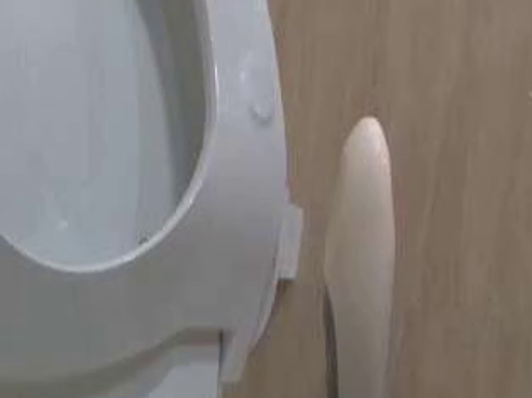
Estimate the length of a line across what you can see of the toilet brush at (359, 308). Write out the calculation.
True size ≈ 2.0 cm
Edge pixels: (329, 307), (391, 310)
Size in pixels = √((391 - 329)² + (310 - 307)²) = 62 px
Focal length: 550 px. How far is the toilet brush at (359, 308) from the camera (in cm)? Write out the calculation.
Distance = focal length × true size / size in pixels = 550 × 2.0 / 62 = 17.7 cm
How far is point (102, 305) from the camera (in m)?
0.394
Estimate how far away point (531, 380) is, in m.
0.656
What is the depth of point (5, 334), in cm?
35.2
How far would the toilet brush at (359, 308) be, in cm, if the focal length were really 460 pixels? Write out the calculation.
Distance = focal length × true size / size in pixels = 460 × 2.0 / 62 = 14.8 cm
